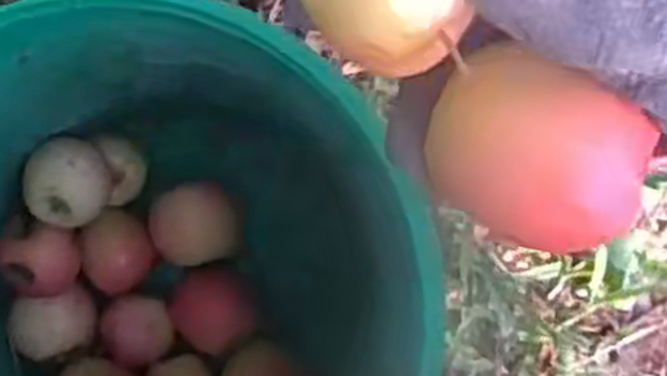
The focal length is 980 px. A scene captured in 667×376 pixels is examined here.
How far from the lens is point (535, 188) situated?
0.964 feet

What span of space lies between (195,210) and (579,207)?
13.31 inches

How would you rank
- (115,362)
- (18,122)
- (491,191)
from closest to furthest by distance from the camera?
(491,191), (18,122), (115,362)

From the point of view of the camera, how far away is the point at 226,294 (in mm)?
596

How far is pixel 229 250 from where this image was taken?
1.954 ft

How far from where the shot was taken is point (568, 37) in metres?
0.264

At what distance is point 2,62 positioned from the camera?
0.427 metres

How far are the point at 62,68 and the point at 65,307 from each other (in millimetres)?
167

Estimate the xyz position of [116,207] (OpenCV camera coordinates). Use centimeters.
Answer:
(-13.5, 1.2, 59.8)

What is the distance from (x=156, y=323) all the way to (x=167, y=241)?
0.054 meters

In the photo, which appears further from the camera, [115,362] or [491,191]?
[115,362]

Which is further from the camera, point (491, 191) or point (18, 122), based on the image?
point (18, 122)

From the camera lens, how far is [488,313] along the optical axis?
0.642 metres

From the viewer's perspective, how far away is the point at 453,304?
0.639 metres

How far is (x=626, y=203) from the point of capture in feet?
0.960

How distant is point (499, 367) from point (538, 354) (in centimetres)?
3.5

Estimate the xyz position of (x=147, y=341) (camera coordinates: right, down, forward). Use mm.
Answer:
(-115, 95, 593)

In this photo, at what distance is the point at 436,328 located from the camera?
40.2 centimetres

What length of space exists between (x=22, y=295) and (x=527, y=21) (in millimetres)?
397

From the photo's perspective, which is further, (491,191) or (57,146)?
(57,146)

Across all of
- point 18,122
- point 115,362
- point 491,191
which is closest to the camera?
point 491,191

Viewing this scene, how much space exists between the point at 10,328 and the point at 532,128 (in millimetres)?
395

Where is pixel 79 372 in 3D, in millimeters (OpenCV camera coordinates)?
(-158, 114, 591)
